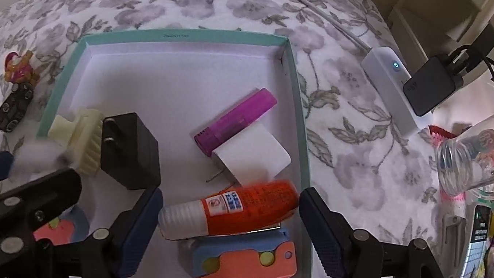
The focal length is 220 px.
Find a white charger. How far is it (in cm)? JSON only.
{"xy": [254, 156], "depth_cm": 15.6}
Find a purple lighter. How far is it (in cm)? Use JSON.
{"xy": [235, 120], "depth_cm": 18.7}
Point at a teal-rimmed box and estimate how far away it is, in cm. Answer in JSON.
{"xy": [301, 127], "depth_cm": 17.2}
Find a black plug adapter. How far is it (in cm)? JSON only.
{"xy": [130, 148], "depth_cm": 12.7}
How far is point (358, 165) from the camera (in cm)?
18.7
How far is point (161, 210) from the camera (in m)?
0.112
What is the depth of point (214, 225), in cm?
10.7
